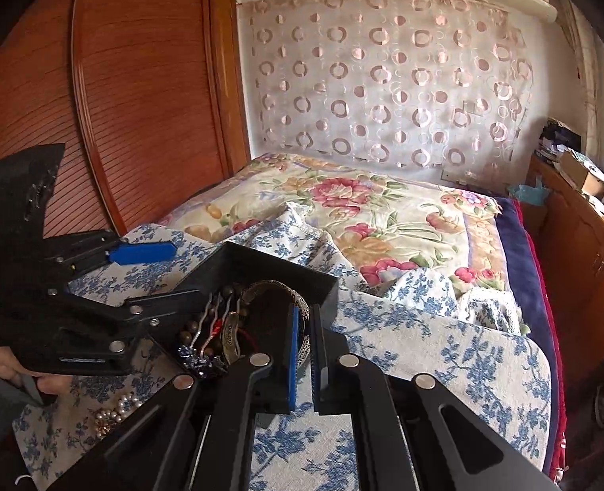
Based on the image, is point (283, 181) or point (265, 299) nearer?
point (265, 299)

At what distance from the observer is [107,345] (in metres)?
0.080

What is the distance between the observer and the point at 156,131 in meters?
0.825

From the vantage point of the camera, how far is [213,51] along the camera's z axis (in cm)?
90.1

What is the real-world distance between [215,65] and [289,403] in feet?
4.600

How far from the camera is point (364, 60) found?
1386 millimetres

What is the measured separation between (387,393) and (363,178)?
1.195 m

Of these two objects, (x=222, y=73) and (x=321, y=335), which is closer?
(x=321, y=335)

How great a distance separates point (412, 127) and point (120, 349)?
198.0cm

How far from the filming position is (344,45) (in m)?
1.365

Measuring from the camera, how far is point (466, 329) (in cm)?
19.8

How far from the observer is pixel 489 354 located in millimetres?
170

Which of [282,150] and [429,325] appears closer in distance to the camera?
[429,325]

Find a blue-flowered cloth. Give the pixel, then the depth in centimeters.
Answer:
(456, 341), 19.1 centimeters

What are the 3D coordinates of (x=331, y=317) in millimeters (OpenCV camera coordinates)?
(26, 64, 208)

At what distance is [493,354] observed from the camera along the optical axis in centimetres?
16.9

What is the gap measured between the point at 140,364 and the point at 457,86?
2055mm

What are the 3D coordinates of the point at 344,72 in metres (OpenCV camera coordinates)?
(0.319, -1.321, 1.507)

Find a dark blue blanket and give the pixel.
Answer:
[515, 253]
